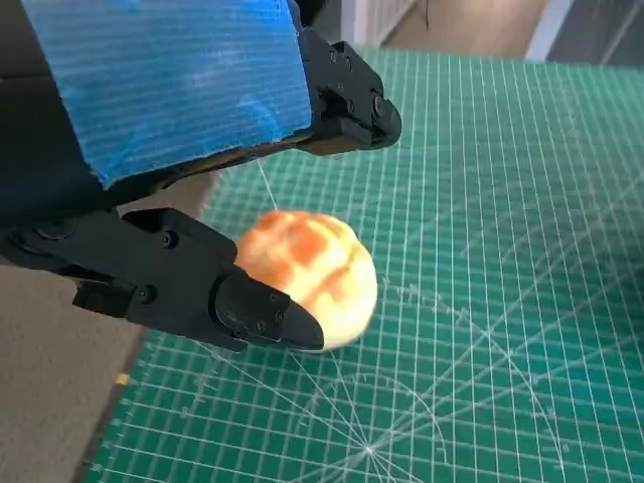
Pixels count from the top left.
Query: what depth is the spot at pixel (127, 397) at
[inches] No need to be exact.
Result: Approximately 8 inches.
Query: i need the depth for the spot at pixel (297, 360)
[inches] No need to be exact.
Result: The depth is 8 inches.
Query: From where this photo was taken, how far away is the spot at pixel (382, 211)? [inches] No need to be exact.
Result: The camera is 10 inches from the spot at pixel (382, 211).
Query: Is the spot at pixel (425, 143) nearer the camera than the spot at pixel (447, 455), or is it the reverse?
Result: Should be the spot at pixel (447, 455).
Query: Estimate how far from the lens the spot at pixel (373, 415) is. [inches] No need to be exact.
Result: Looks like 7 inches.
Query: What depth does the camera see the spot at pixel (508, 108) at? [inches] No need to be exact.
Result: Its depth is about 13 inches.
